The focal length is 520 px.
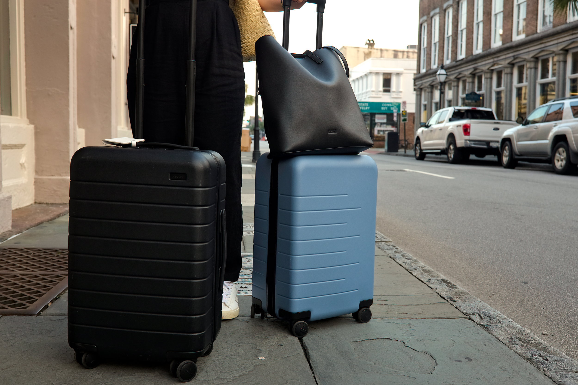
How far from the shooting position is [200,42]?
2178 mm

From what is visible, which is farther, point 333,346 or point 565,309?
point 565,309

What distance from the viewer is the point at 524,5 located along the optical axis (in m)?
22.8

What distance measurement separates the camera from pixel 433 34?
3384 centimetres

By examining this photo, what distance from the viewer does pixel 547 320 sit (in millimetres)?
2781

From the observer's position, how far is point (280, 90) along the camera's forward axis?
212 centimetres

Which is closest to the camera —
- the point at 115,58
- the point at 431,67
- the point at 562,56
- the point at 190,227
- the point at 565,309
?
the point at 190,227

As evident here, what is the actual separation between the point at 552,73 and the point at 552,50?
93 centimetres

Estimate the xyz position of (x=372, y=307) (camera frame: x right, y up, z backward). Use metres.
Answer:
(0.42, -0.58, -2.65)

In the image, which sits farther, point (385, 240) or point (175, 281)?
point (385, 240)

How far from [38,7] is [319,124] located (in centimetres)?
452

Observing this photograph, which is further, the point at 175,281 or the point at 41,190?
the point at 41,190

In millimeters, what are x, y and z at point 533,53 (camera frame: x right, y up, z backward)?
(10160, 5794, -21672)

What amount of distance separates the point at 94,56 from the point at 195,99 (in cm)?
507

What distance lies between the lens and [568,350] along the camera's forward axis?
2.35 meters

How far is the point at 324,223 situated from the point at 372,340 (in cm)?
53

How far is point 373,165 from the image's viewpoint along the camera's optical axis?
7.51 ft

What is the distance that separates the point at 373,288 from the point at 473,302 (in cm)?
52

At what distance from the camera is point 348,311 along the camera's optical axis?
2.34m

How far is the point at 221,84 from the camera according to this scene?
2195 mm

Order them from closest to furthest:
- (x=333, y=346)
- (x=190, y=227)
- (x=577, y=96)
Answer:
(x=190, y=227)
(x=333, y=346)
(x=577, y=96)

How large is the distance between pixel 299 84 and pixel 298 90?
25 mm

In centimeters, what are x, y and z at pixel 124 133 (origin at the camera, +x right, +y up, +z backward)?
(-264, 95, -838)
